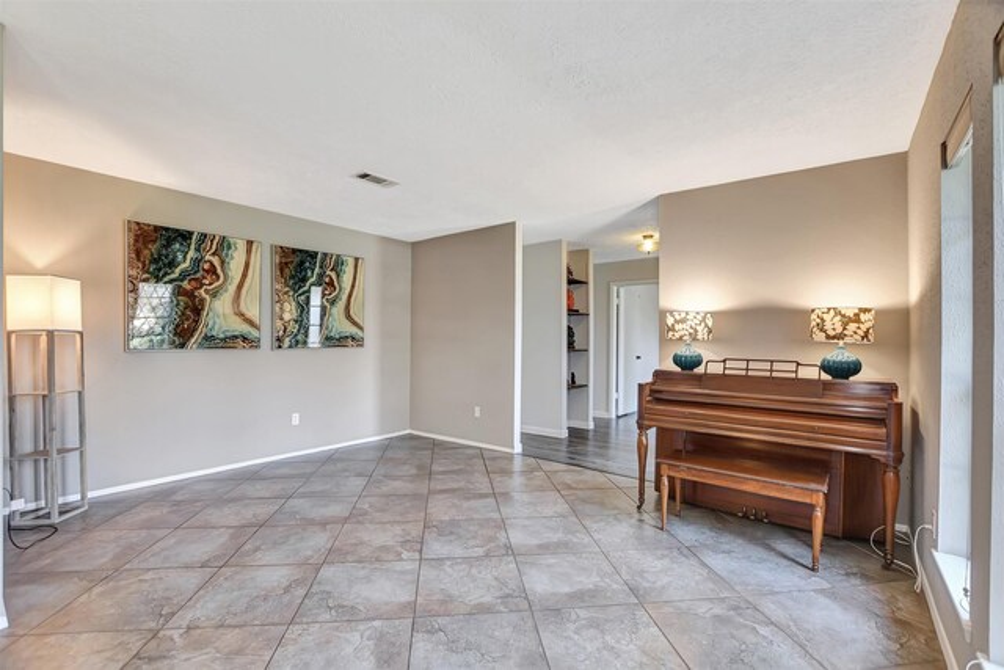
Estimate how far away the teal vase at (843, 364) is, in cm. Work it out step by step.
Edge pixels: (829, 353), (855, 376)
True size ≈ 20.7 cm
Size in the image = √((855 − 829)² + (376 − 353)²) = 35 px
Focal length ≈ 450 px
Distance from the camera = focal length × true size / size in the image = 450 × 20.7 / 35 = 266.1 cm
